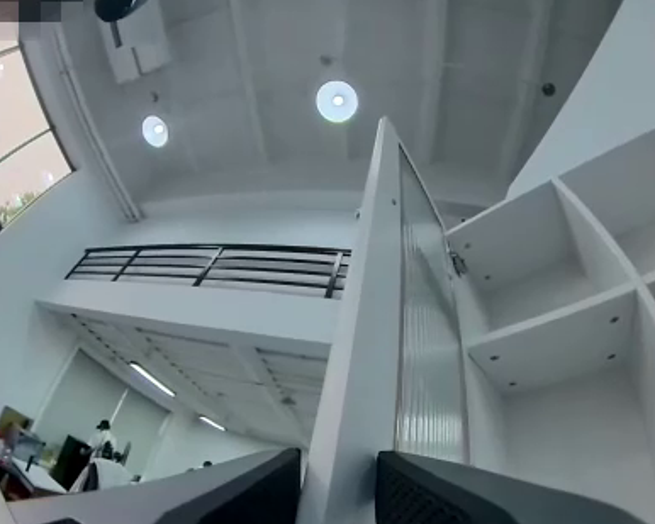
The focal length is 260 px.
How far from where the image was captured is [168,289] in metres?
2.387

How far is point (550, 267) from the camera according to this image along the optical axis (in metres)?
0.530

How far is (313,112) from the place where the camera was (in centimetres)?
379.5

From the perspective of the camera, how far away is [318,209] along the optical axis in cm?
395.4

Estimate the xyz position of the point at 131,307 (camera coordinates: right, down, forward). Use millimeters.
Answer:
(-2013, 365, 2279)

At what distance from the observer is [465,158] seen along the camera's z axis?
392.4 cm

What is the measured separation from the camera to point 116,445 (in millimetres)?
3252

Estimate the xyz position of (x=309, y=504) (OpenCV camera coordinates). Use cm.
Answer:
(-0.9, 9.5, 7.3)

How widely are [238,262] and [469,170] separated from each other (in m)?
3.858

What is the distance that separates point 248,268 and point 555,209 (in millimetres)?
2732

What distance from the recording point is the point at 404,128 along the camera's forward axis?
12.680 ft

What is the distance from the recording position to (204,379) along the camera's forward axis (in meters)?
3.457

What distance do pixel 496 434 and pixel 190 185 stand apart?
201.76 inches

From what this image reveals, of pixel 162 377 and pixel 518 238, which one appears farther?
pixel 162 377

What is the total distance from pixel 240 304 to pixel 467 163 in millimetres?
4058

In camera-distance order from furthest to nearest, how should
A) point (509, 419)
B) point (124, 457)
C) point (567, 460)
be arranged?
point (124, 457) > point (509, 419) > point (567, 460)

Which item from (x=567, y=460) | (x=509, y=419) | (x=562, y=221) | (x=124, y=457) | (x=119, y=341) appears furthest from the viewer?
(x=124, y=457)

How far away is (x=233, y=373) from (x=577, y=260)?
343.6 cm

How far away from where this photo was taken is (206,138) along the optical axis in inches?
161.00

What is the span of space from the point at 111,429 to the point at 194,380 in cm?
212.0

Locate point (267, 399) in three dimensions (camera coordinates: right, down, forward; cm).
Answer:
(-87.1, 187.1, 318.4)

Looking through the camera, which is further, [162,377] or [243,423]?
[243,423]

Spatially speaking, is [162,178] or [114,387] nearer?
[114,387]
